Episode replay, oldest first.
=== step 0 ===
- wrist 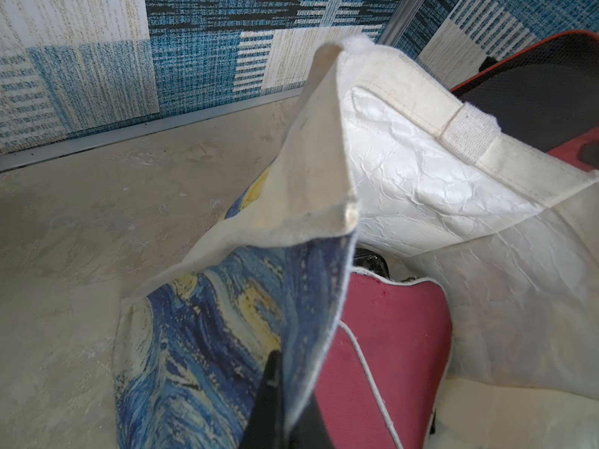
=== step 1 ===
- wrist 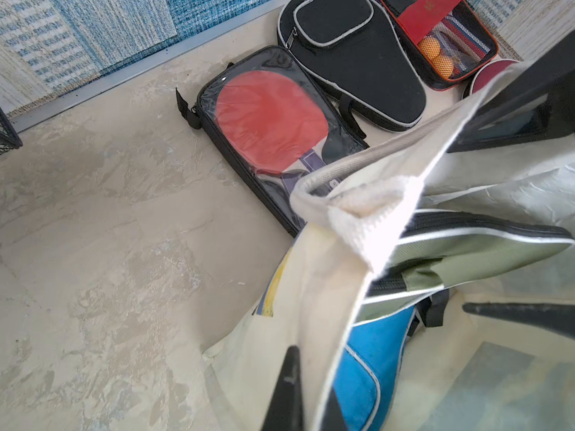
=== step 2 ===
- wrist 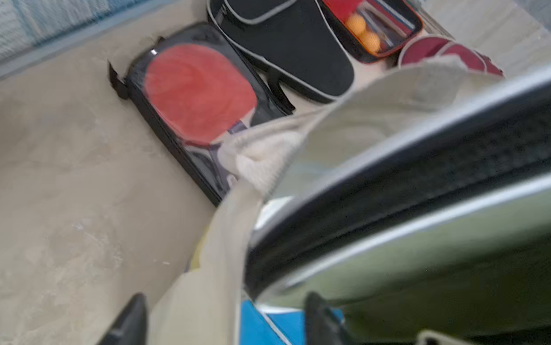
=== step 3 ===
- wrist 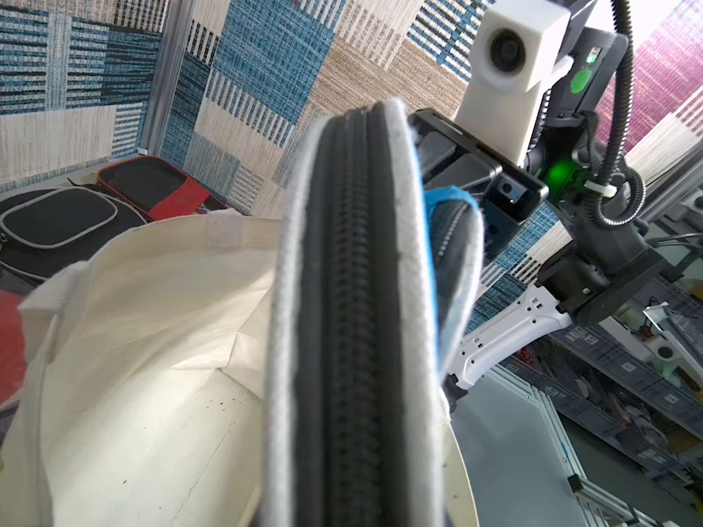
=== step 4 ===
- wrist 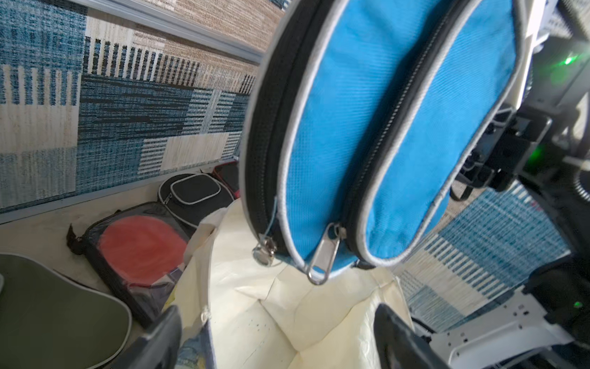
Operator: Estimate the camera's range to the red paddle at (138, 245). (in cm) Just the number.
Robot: 45.3
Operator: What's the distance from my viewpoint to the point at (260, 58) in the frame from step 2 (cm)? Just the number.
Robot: 46.1
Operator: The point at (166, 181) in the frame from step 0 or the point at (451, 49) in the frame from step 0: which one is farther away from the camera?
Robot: point at (451, 49) in the frame from step 0
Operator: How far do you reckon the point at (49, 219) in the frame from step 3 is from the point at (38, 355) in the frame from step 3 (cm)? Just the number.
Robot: 42.4
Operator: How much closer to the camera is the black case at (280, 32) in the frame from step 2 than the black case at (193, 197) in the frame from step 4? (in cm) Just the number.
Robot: 12.0
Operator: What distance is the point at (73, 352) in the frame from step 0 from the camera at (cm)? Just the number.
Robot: 24.2
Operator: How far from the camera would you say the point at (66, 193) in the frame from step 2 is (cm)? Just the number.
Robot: 34.0
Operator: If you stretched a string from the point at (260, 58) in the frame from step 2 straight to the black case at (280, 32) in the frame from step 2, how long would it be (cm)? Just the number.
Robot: 6.1
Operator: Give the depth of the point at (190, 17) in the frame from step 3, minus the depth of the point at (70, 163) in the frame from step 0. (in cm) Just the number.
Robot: 32.0
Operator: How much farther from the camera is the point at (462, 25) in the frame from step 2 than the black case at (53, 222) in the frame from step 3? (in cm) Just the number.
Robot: 23.1
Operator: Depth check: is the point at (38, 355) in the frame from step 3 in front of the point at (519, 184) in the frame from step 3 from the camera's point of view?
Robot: Yes
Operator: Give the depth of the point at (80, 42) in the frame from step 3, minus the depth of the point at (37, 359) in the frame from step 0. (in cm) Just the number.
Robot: 26.0
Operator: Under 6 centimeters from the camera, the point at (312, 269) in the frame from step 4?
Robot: No
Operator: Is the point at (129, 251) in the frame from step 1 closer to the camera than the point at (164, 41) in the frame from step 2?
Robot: Yes
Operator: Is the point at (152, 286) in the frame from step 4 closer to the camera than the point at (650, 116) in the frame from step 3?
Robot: Yes
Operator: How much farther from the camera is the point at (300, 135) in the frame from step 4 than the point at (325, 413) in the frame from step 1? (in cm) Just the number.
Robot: 3.3
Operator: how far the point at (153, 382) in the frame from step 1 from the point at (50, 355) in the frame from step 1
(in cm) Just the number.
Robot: 11.5
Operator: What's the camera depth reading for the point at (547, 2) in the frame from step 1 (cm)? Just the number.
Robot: 44.4
